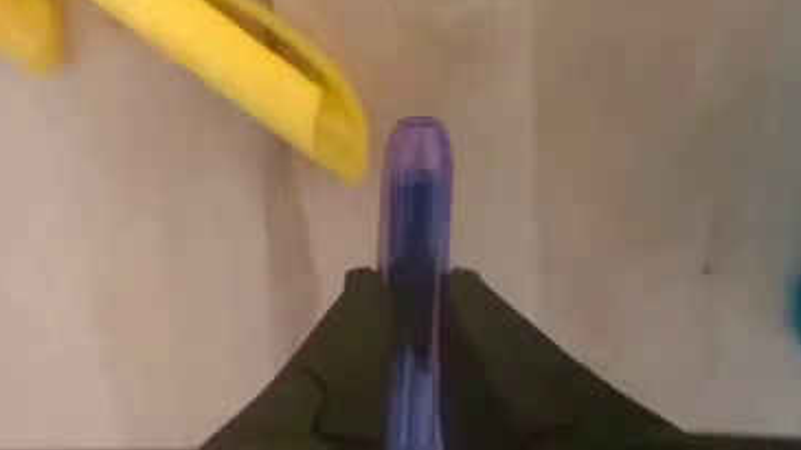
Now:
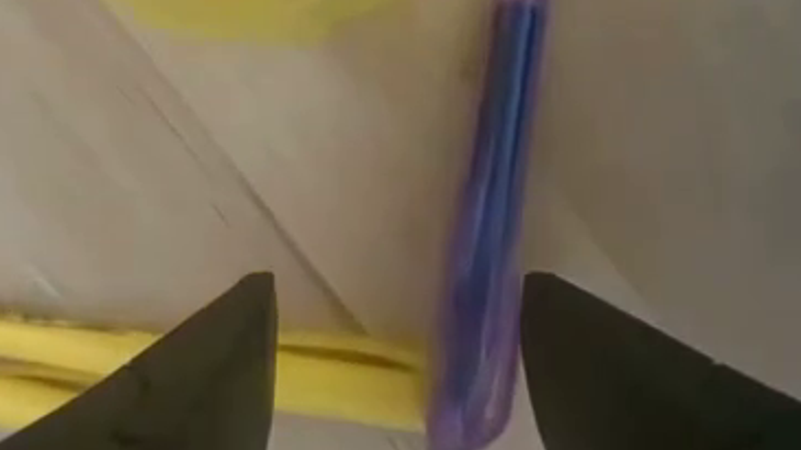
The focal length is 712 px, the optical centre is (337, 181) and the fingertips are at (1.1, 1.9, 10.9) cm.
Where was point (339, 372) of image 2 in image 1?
[216, 21]
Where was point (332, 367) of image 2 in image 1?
[212, 15]
